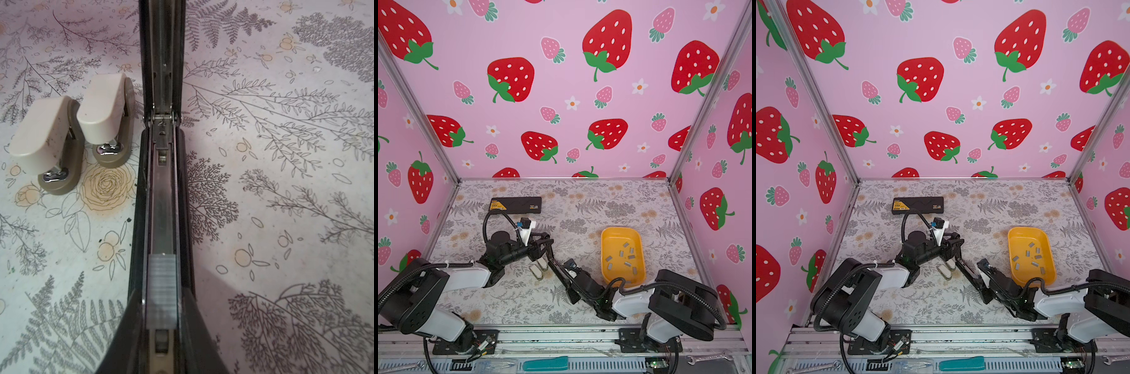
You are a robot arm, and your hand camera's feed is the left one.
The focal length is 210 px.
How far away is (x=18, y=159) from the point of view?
0.105 meters

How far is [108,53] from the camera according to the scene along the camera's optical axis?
0.663ft

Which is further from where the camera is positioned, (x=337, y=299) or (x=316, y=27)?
(x=316, y=27)

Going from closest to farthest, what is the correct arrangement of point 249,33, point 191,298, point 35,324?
point 191,298, point 35,324, point 249,33

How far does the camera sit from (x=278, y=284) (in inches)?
4.78

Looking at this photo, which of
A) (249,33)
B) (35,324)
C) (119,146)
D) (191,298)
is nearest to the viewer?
(191,298)

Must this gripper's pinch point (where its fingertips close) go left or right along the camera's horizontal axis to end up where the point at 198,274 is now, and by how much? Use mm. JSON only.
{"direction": "right", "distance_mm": 18}

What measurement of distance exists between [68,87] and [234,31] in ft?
0.563

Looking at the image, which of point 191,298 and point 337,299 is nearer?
point 191,298

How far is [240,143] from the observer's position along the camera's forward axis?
0.159m

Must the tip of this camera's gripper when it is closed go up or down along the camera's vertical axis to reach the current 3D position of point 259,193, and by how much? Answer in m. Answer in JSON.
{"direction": "up", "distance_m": 0.044}

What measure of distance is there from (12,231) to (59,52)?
180 mm

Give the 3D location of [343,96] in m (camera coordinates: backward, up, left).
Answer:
(-0.178, 0.067, -0.121)

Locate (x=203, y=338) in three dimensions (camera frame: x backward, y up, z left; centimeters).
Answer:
(-6.7, -4.4, -0.4)

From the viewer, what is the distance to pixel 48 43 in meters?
0.211

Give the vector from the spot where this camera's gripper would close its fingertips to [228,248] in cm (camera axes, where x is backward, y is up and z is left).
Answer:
(-3.4, 1.5, -3.7)

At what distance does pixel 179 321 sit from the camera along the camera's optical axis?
3.30 inches

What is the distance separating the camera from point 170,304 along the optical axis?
0.268 feet

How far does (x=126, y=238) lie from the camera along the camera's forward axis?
12.9cm

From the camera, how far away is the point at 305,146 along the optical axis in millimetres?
158

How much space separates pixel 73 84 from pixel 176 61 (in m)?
0.123

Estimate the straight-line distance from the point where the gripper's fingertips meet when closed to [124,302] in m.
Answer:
0.032

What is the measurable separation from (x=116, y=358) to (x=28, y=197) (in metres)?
0.129

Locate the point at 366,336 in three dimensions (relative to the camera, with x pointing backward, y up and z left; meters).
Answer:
(-0.114, -0.067, -0.085)

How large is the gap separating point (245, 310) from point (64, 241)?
112 millimetres

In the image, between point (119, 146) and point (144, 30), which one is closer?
point (144, 30)

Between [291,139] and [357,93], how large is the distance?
0.070m
